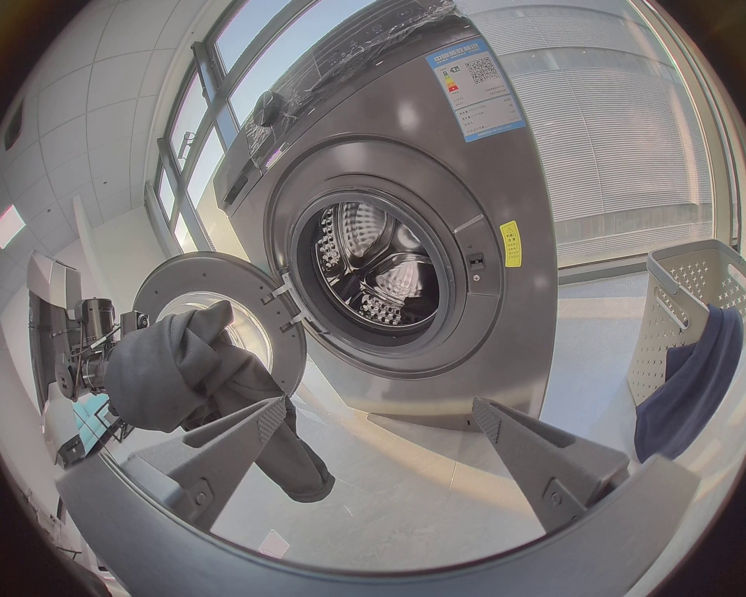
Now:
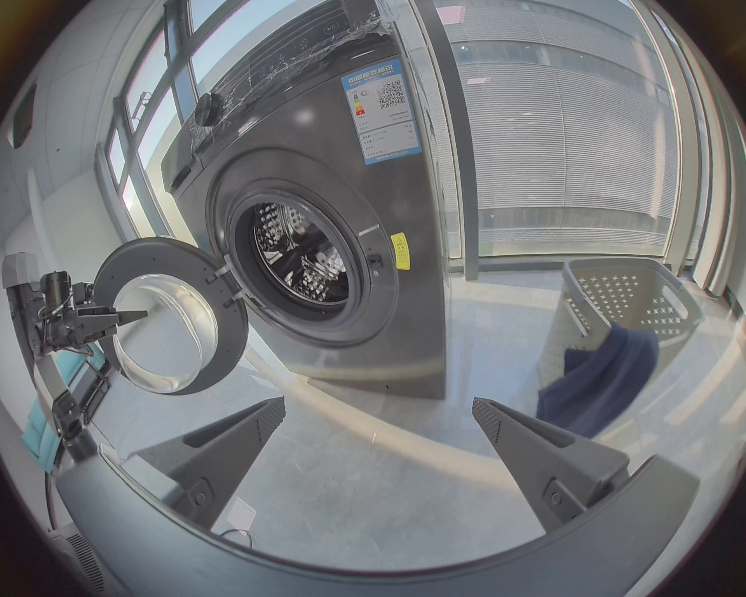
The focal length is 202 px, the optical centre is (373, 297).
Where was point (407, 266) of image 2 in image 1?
[518, 262]
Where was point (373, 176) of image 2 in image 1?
[474, 156]
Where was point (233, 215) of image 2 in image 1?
[297, 223]
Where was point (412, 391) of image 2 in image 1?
hidden
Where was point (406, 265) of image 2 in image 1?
[517, 261]
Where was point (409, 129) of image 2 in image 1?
[509, 103]
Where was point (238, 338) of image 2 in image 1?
[294, 367]
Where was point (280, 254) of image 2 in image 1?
[337, 279]
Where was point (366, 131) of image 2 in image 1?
[462, 107]
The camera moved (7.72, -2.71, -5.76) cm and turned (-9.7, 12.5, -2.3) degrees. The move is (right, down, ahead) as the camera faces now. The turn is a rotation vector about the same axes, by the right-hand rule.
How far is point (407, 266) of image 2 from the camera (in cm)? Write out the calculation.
In image 1: (518, 262)
Lens distortion: too large to triangulate
Estimated depth ≈ 28.8 cm
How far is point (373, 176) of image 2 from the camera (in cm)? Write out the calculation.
In image 1: (474, 156)
Lens distortion: too large to triangulate
Estimated depth ≈ 22.1 cm
